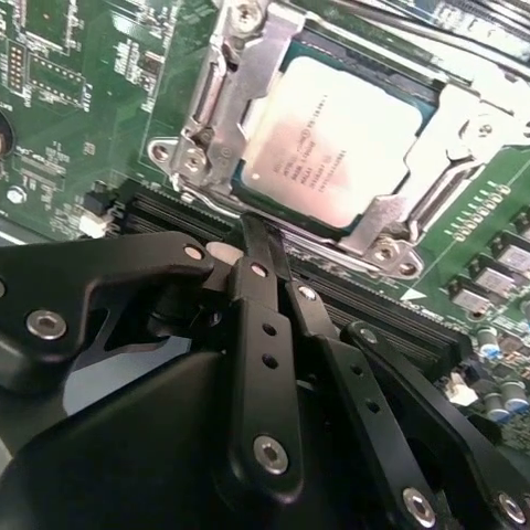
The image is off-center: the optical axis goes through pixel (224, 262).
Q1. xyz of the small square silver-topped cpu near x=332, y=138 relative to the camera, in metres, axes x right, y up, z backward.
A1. (0.031, 0.036, -0.125)

